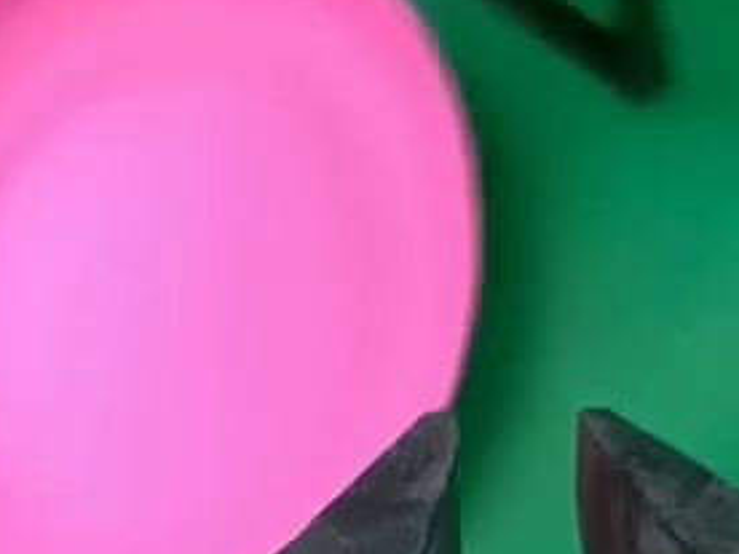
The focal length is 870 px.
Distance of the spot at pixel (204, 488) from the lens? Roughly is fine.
From the lens, the spot at pixel (204, 488) is about 9 inches away.
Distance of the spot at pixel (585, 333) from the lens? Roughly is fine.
From the lens, the spot at pixel (585, 333) is about 8 inches away.
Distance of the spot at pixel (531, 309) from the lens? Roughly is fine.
From the lens, the spot at pixel (531, 309) is about 8 inches away.
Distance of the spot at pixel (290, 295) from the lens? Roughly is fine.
From the lens, the spot at pixel (290, 295) is about 9 inches away.
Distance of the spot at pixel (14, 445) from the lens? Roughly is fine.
From the lens, the spot at pixel (14, 445) is about 10 inches away.
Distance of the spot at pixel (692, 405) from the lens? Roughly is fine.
From the lens, the spot at pixel (692, 405) is about 7 inches away.
